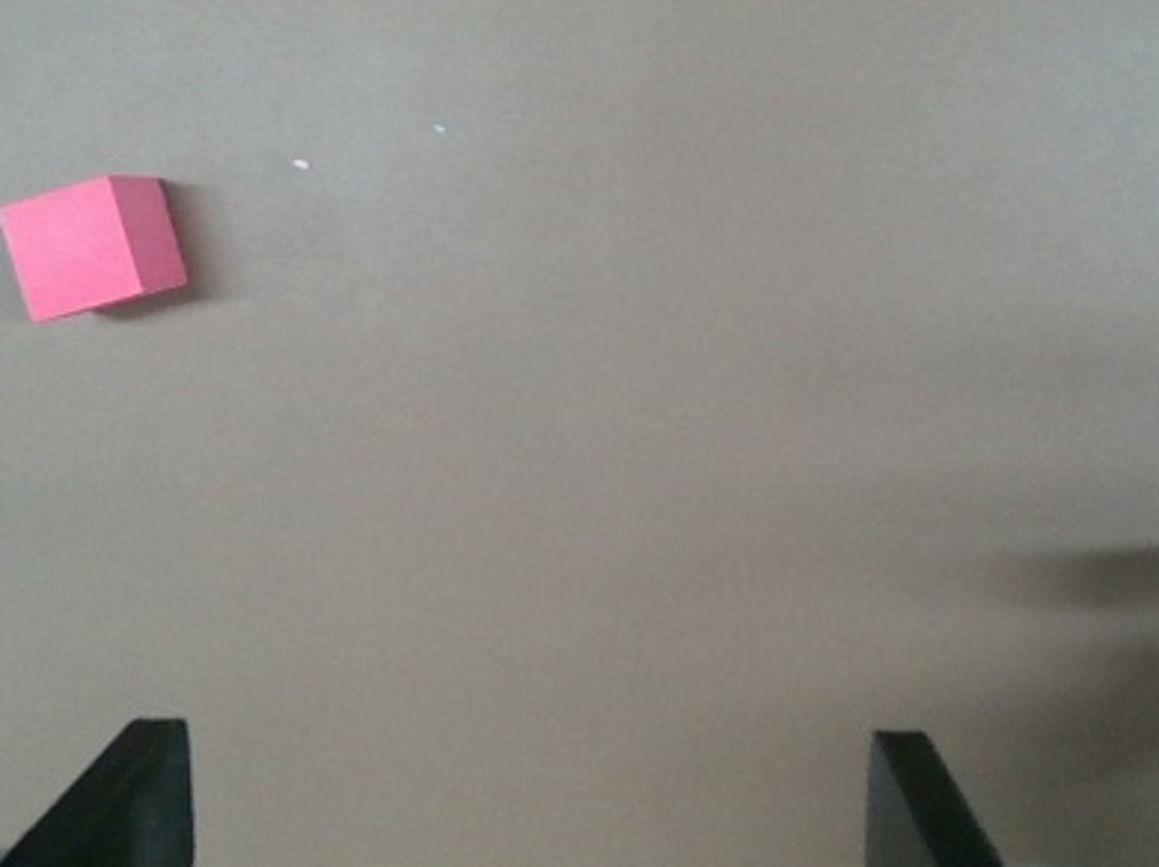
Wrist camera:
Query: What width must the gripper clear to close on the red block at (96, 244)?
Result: 3 in
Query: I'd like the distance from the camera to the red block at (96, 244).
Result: 22 in
